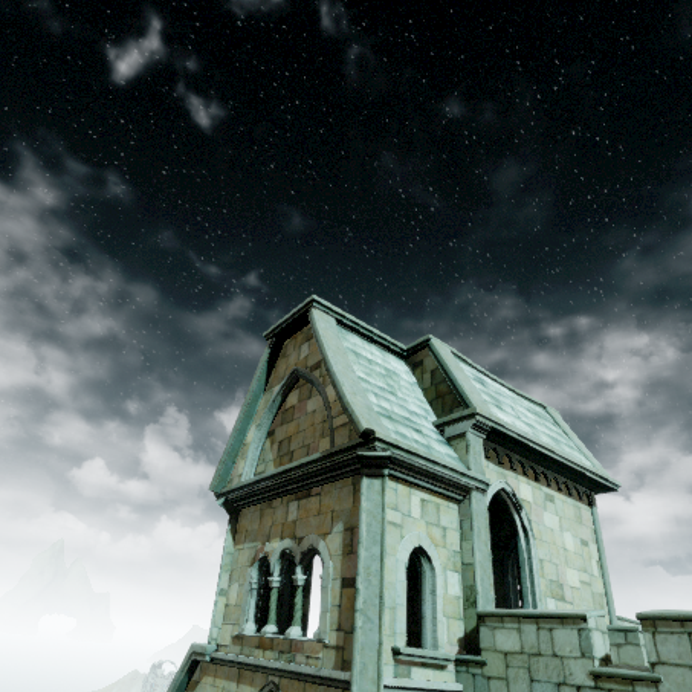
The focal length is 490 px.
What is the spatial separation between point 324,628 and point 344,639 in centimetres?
58

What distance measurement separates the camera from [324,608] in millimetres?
9000

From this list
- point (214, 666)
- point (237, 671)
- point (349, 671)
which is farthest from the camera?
point (214, 666)

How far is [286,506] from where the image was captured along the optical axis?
11490mm

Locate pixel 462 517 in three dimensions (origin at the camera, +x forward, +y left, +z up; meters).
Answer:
(10.78, -2.55, -3.91)

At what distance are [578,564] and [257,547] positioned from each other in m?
8.71

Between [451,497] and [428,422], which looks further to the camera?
[428,422]

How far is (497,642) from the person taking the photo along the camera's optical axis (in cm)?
864

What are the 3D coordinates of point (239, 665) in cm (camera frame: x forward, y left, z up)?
(1022, 244, -735)

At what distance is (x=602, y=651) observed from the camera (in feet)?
25.3

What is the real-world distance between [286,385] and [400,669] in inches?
292

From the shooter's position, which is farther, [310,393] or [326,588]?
[310,393]

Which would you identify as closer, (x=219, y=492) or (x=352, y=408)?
(x=352, y=408)

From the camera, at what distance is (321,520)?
1025 cm

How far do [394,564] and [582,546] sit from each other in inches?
300

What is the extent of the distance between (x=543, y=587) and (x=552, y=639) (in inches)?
165

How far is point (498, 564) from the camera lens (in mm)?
15969

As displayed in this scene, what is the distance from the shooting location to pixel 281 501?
11725 mm

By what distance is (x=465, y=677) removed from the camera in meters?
8.76

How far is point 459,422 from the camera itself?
1195 cm

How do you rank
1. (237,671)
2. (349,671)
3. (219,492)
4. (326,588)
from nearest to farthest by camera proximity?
(349,671) → (326,588) → (237,671) → (219,492)

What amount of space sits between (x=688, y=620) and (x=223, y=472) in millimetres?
10674

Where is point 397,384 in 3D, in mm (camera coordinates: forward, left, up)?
(13251, -1342, -1162)
